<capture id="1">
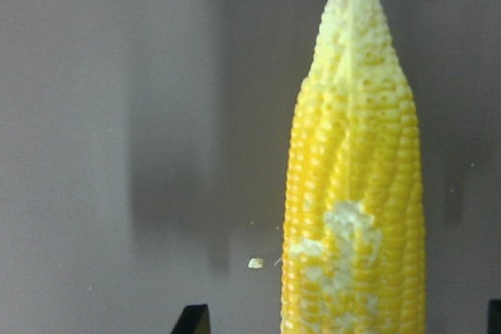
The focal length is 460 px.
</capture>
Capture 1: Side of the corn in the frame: right.
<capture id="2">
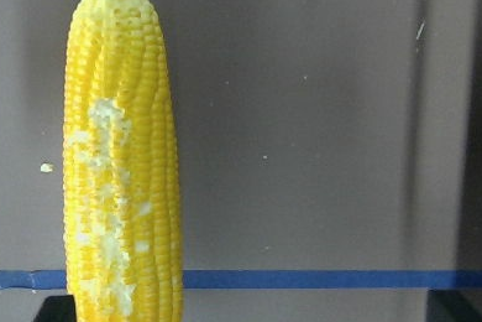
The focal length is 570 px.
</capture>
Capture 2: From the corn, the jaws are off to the right as seen in the photo.
